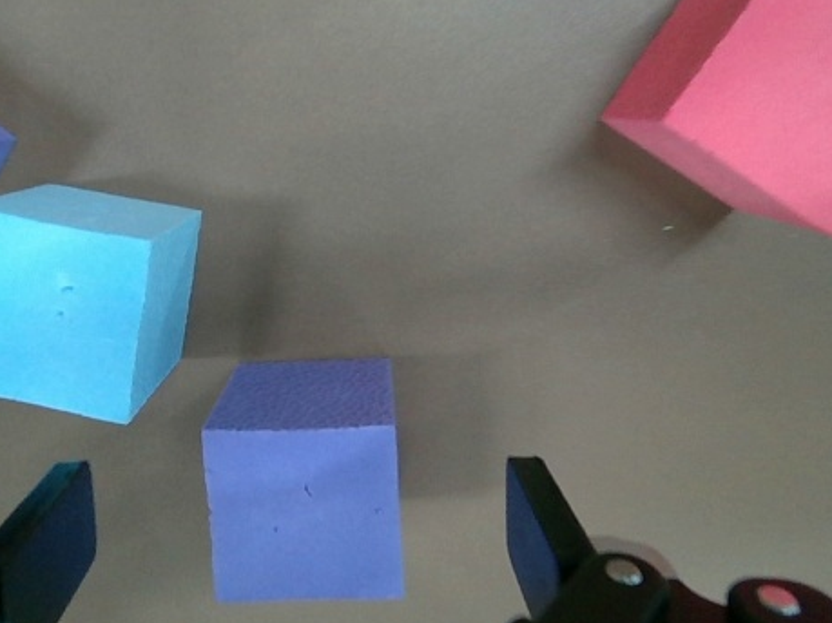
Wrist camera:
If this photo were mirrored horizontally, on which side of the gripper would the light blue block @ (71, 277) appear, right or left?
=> right
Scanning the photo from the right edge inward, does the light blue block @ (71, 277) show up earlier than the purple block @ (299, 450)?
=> no
